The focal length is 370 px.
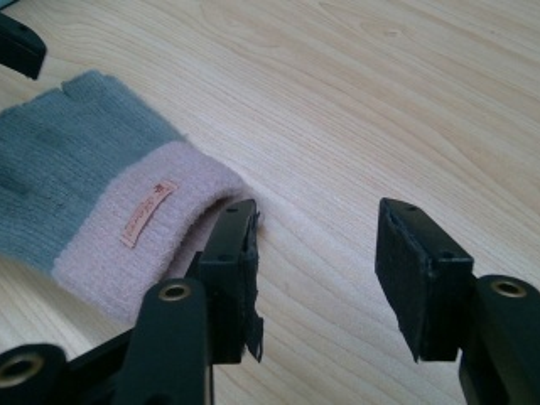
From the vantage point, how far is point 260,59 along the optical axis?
257 millimetres

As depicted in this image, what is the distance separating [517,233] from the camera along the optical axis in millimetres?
189

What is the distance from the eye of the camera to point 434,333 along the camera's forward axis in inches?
2.85

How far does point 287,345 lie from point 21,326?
0.12m

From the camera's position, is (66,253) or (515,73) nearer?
(66,253)

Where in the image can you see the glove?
(73, 184)

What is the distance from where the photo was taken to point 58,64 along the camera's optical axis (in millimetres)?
259

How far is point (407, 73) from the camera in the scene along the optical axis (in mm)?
247

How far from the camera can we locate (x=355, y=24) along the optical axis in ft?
0.90

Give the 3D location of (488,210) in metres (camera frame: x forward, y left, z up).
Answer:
(0.196, -0.121, -0.004)

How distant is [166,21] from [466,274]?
28.4cm

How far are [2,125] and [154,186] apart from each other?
115 mm

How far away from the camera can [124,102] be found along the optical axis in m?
0.23

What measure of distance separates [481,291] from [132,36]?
0.28 metres

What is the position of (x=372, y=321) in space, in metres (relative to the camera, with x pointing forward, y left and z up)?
(0.170, -0.048, -0.056)

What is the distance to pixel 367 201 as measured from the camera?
20.1 cm

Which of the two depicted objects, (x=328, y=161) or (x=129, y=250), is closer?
(x=129, y=250)

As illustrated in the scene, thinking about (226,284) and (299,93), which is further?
(299,93)
